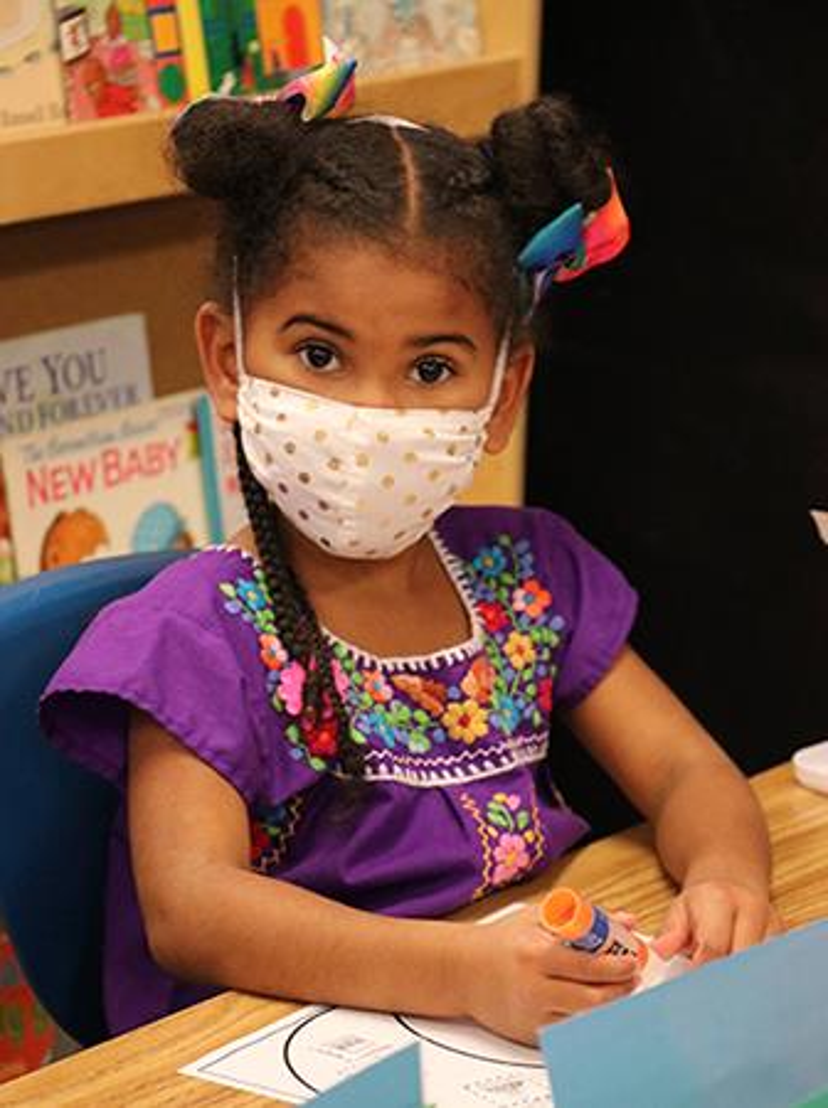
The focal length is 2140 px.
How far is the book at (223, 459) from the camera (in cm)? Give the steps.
Endpoints: (205, 393), (222, 543)
Real size ≈ 16.7 cm
Size in the image = sqrt((222 - 205)^2 + (543 - 393)^2) = 151 px
Distance = focal length * real size / size in the image = 2140 * 16.7 / 151 = 236.7 cm
